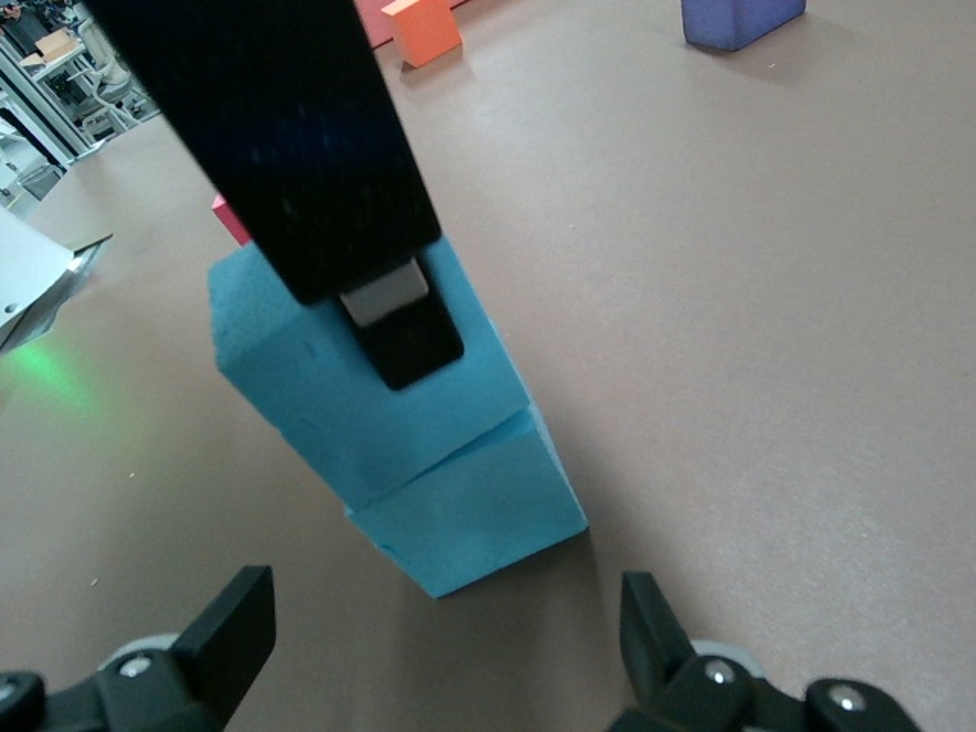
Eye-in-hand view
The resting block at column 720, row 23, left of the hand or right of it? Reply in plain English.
Going by the photo, right.
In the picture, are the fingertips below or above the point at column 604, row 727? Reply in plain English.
In the picture, the fingertips are above the point at column 604, row 727.
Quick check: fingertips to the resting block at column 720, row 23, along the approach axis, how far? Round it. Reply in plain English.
That'd be 27 cm.
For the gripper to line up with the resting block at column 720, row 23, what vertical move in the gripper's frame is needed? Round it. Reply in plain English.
Go 27 cm up.
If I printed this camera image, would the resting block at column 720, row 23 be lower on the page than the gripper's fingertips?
No.
